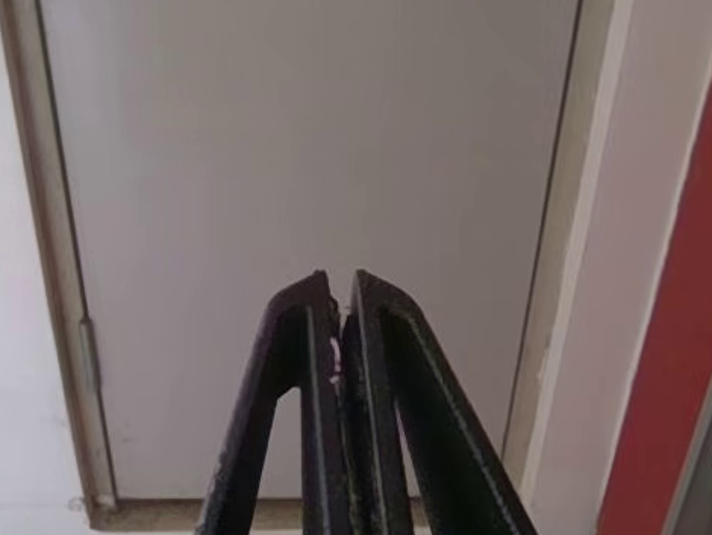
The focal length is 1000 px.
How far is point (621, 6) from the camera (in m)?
0.88
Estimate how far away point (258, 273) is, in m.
1.08
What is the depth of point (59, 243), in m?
1.06
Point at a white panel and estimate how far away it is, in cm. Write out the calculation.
Position in the image: (311, 94)
Edge pixels: (62, 143), (553, 143)
Size in pixels = 553 - 62 = 491 px
True size ~ 48.6 cm
Depth = focal length * true size / size in pixels = 1000 * 48.6 / 491 = 99.0 cm
